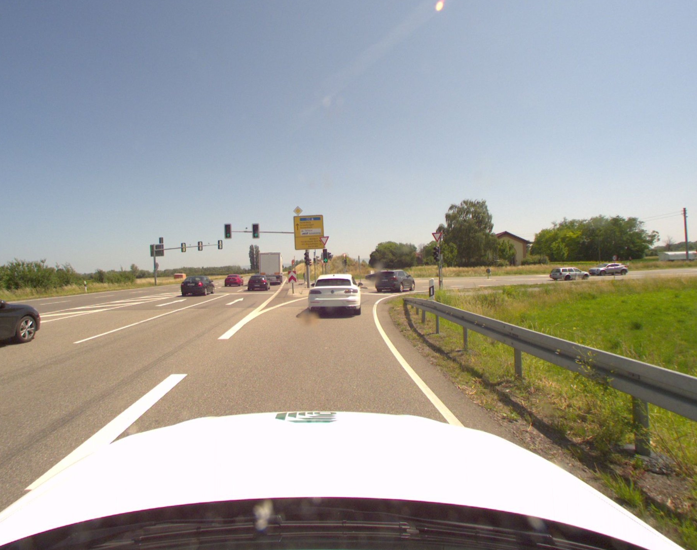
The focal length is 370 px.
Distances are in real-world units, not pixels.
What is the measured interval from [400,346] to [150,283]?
5381 centimetres

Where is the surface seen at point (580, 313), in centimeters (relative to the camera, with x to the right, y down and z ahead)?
(1379, 227, 2483)

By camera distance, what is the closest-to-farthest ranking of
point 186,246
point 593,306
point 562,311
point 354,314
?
point 354,314, point 562,311, point 593,306, point 186,246

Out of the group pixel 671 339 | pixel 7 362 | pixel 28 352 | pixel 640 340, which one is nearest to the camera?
pixel 7 362

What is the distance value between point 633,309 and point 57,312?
102ft

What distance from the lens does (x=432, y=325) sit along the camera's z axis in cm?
1061

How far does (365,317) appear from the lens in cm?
1245

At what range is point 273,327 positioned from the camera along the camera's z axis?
33.6 ft

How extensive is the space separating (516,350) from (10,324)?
10021 mm

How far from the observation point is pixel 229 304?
58.2ft

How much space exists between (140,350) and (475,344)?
22.1 ft

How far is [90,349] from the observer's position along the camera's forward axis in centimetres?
732

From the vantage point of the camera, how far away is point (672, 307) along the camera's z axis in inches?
972

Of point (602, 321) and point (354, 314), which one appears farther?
point (602, 321)

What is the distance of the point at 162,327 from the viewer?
34.0 feet

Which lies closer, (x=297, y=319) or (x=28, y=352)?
(x=28, y=352)

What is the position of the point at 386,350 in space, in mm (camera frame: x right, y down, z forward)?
(672, 1443, 7419)

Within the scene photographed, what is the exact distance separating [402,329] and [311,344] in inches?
118

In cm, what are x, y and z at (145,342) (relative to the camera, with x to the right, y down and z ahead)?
(-478, 155, 820)

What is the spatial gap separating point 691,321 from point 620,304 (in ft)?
21.9

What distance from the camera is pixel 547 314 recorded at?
78.6 feet

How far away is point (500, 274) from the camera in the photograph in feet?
196
